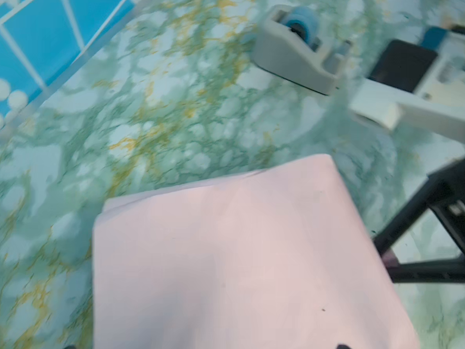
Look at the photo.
[INFO] the grey tape dispenser real-world length: 0.115 meters
[INFO] the grey tape dispenser observed depth: 0.320 meters
